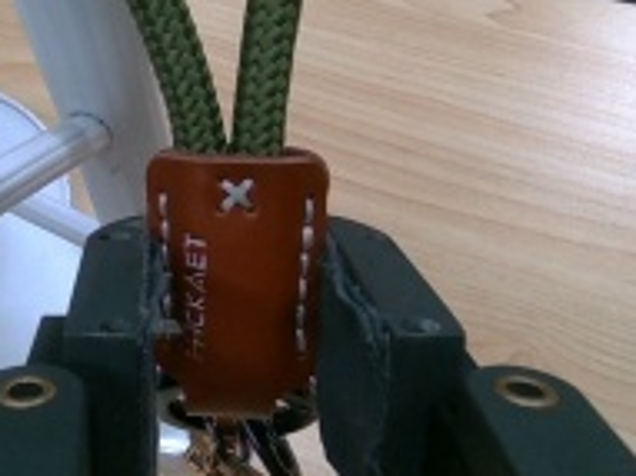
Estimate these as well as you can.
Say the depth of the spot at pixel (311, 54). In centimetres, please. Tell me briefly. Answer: In camera coordinates, the spot at pixel (311, 54) has a depth of 33.0cm.
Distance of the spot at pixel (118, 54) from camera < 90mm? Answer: no
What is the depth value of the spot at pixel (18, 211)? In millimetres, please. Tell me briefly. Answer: The spot at pixel (18, 211) sits 164mm from the camera.
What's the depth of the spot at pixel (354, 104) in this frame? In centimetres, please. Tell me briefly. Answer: From the lens, the spot at pixel (354, 104) is about 31.3cm away.
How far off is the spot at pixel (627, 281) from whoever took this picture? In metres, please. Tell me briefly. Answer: The spot at pixel (627, 281) is at a depth of 0.268m.
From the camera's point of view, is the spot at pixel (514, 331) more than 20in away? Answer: no
